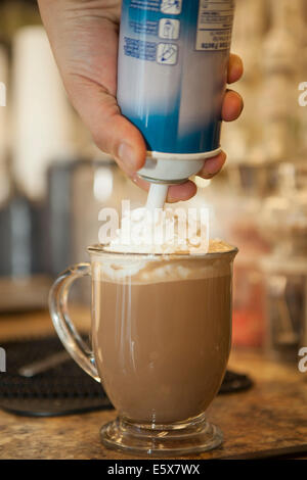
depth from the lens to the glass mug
0.627 m
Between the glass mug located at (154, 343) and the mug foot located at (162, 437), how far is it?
0.059 m
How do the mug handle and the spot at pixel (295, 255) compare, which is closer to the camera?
The mug handle
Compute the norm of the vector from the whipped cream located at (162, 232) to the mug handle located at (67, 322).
0.106 m
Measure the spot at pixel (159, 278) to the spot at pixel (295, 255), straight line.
0.284 m
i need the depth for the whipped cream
0.634 m
